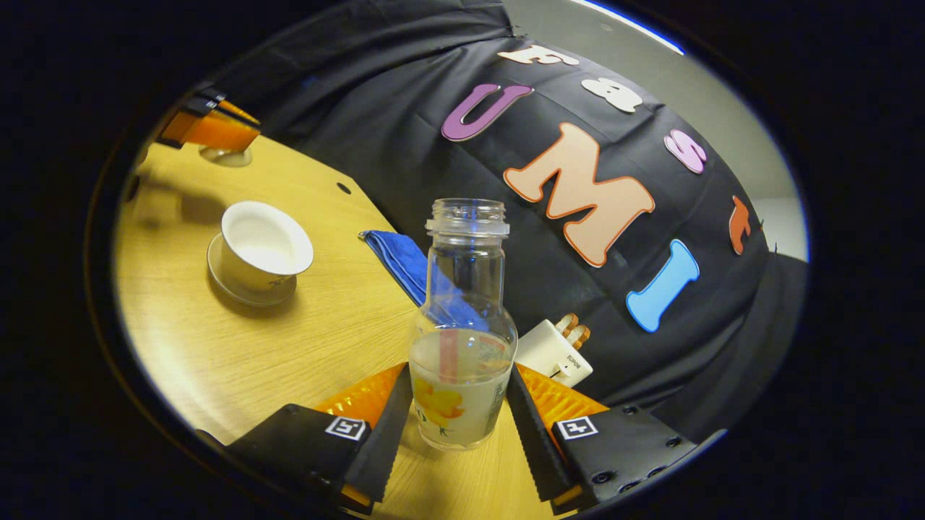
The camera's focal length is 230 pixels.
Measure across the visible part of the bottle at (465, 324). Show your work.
True size ~ 4.5 cm
Endpoints: (413, 320), (515, 328)
Size in the image = sqrt((515 - 413)**2 + (328 - 320)**2) = 102 px
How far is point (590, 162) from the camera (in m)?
0.475
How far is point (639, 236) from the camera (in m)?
0.455
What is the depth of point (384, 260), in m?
0.423
